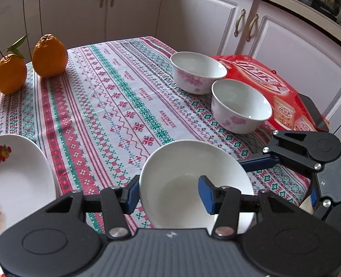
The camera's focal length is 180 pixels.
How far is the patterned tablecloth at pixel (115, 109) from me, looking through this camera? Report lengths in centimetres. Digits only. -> 27.4
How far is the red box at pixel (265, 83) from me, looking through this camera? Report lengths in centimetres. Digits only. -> 47.5
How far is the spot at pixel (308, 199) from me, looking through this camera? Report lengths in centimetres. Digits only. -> 13.9
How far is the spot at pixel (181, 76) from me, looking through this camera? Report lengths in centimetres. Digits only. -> 29.7
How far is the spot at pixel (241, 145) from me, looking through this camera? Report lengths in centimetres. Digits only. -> 26.5
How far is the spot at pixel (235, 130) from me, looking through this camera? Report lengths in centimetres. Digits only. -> 26.3
